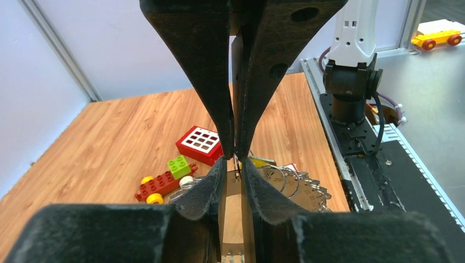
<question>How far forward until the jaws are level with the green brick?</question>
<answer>14.3 cm</answer>
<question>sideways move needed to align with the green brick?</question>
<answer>left: 10.4 cm</answer>
